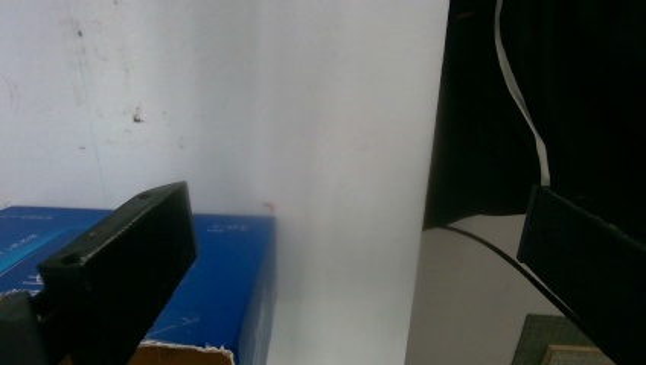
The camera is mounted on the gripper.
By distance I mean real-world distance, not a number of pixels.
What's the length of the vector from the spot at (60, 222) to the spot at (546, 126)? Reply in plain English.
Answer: The distance from the spot at (60, 222) to the spot at (546, 126) is 473 millimetres.
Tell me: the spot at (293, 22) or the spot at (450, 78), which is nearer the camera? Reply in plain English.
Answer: Measured from the camera, the closer of the spot at (293, 22) and the spot at (450, 78) is the spot at (293, 22).
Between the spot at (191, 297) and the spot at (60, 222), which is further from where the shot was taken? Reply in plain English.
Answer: Of the spot at (60, 222) and the spot at (191, 297), the one with the larger depth is the spot at (60, 222).
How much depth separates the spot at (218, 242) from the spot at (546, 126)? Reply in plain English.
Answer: From the camera, the spot at (546, 126) is more distant than the spot at (218, 242) by 94 millimetres.
